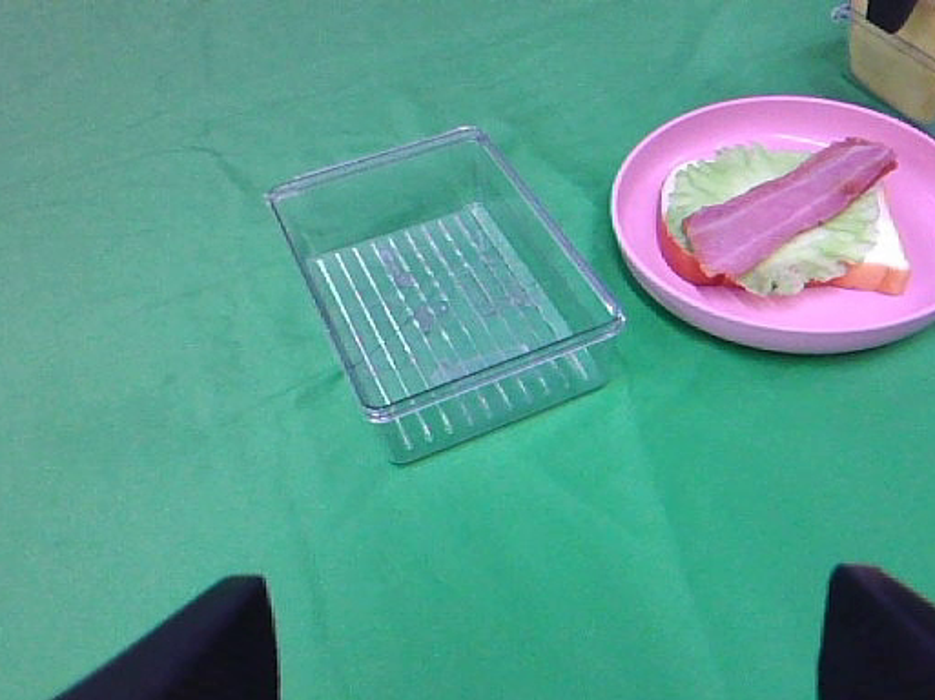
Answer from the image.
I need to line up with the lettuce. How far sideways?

15.4cm to the right

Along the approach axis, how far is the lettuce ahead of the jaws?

38.4cm

